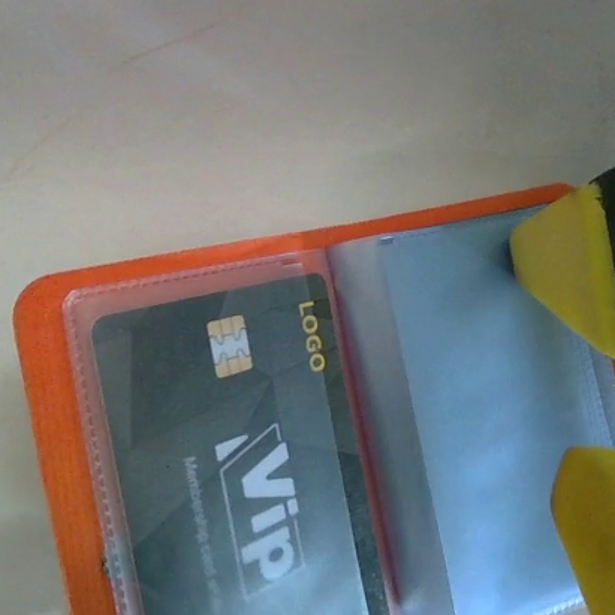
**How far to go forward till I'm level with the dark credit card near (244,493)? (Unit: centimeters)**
approx. 1.3 cm

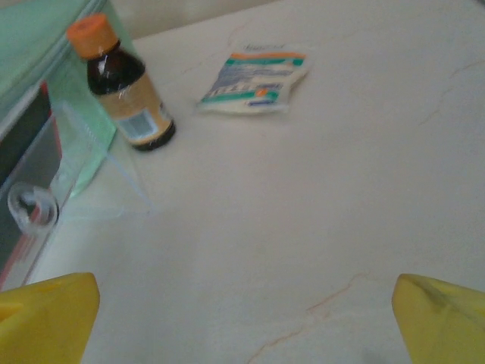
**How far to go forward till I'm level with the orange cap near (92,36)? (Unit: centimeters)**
approx. 14.0 cm

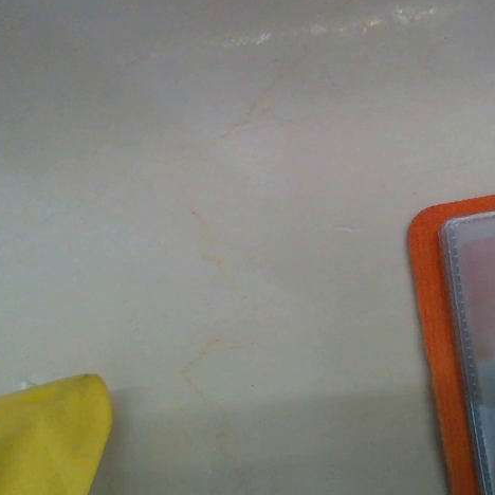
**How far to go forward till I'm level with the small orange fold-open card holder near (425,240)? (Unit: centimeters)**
approx. 2.0 cm

